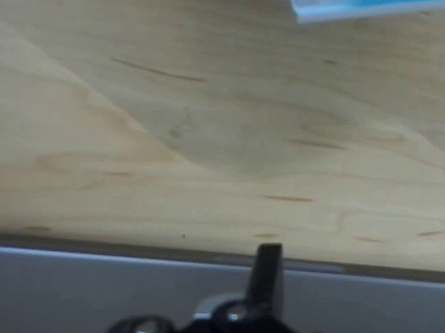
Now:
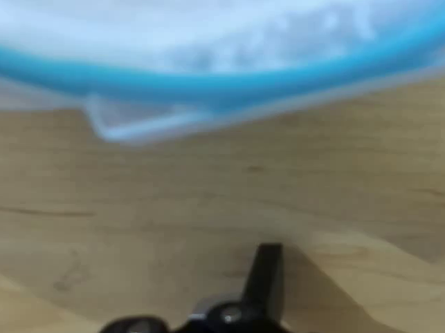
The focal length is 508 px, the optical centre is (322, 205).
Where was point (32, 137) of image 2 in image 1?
[167, 14]
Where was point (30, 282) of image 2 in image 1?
[152, 126]
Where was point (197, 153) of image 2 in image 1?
[287, 43]
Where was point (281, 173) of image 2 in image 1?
[348, 68]
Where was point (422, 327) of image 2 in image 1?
[434, 203]
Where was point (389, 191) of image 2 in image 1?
[427, 94]
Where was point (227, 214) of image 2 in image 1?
[303, 95]
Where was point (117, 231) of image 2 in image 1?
[220, 96]
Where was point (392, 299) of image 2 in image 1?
[415, 178]
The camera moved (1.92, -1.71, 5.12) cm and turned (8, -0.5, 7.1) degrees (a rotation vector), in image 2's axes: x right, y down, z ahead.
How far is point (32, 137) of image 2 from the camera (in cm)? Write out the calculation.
Match in image 1: (167, 14)
Lens distortion: small
Without the rotation = (167, 14) rotated by (-8, 0.5, -7.1) degrees = (160, 111)
Disparity in x = 160 - 32 = 128 px
Pixels from centre = 160 - 322 = -162 px
Depth = (focal length * move right - pixels from centre * move ahead) / disparity = (508 * 1.92 - (-162) * 5.12) / 128 = (975.36 - (-829.44)) / 128 = 1804.8 / 128 = 14.1 cm
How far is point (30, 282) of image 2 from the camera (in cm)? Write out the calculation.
Match in image 1: (152, 126)
Lens distortion: small
Without the rotation = (152, 126) rotated by (-8, 0.5, -7.1) degrees = (154, 219)
Disparity in x = 154 - 30 = 124 px
Pixels from centre = 154 - 322 = -168 px
Depth = (focal length * move right - pixels from centre * move ahead) / disparity = (508 * 1.92 - (-168) * 5.12) / 124 = (975.36 - (-860.16)) / 124 = 1835.52 / 124 = 14.8 cm
